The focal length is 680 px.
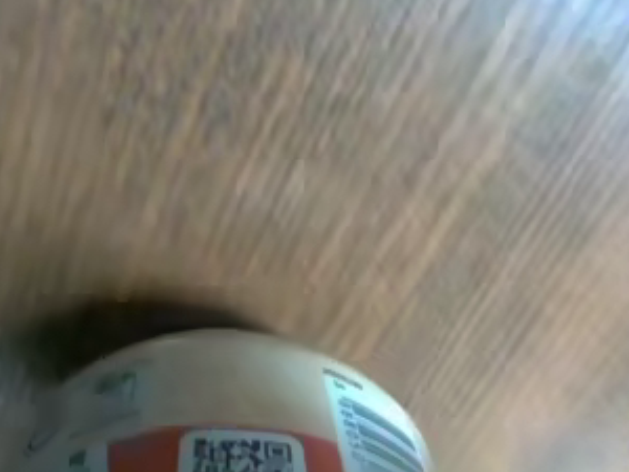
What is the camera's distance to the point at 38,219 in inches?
3.76

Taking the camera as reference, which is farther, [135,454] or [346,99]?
[346,99]

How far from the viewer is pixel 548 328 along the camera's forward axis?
0.405 feet

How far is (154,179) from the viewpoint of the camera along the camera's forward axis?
0.096m

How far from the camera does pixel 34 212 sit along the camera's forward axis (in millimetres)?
95

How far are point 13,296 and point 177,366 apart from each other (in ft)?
0.117

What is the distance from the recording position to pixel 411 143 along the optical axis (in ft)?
0.330

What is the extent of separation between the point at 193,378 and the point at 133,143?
3.4cm

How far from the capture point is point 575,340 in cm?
12.6

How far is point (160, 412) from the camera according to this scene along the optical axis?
74 millimetres

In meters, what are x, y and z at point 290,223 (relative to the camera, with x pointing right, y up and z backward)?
(-0.004, 0.002, -0.104)

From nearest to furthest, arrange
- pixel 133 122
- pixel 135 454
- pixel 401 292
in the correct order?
pixel 135 454 < pixel 133 122 < pixel 401 292

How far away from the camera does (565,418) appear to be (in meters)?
0.136

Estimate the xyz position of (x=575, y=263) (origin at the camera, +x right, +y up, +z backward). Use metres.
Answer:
(0.042, -0.005, -0.117)

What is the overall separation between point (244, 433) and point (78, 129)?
0.047 m

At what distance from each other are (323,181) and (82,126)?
3.5 centimetres

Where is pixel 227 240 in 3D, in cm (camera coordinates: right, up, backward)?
(-1.3, -0.1, -10.3)

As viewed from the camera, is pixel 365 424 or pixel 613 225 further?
pixel 613 225

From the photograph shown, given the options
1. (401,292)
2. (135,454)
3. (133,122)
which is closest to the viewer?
(135,454)

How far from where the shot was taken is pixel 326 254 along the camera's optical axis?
108mm

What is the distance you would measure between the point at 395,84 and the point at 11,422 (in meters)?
0.085

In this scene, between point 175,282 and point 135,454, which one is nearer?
point 135,454

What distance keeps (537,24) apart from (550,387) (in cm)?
6.8
